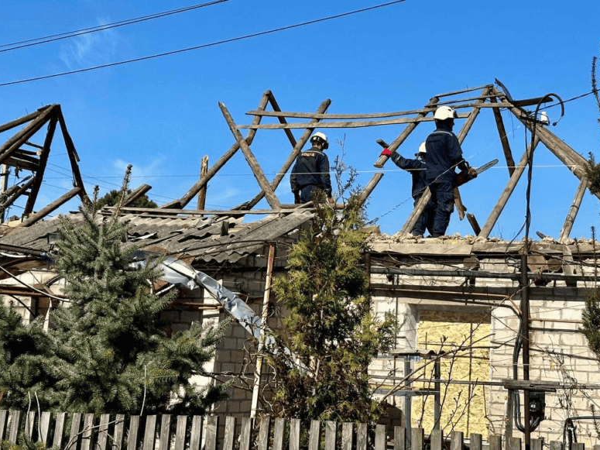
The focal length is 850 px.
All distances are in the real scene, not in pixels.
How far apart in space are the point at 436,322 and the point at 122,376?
16.7ft

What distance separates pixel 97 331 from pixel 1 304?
0.80 m

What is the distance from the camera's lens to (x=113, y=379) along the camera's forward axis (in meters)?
6.58

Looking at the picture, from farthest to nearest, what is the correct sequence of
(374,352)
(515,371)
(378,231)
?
1. (378,231)
2. (515,371)
3. (374,352)

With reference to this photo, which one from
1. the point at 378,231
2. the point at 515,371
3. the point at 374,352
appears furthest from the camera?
the point at 378,231

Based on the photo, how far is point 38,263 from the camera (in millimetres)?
10486

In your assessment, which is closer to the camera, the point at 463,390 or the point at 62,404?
the point at 62,404

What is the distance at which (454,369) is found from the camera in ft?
34.4

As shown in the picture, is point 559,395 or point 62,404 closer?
point 62,404

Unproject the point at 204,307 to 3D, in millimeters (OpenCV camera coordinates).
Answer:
(-1136, 971, 10103)

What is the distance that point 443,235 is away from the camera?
11.4 meters

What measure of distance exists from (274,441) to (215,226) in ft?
18.3

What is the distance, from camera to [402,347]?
10374 millimetres

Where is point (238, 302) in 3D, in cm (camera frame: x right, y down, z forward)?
(-66, 84, 922)

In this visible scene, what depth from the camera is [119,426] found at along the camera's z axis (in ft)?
20.8

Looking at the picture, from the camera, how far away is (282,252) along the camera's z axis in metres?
10.6

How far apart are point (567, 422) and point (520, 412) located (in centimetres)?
179

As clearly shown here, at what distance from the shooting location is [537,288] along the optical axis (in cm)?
990

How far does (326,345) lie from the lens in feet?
21.7

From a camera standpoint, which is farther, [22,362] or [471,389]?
[471,389]

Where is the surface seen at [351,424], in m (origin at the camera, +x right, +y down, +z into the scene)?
(0.36, 1.39, 5.92)

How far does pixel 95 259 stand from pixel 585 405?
5.75 metres

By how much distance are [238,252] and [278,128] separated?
3.86 metres
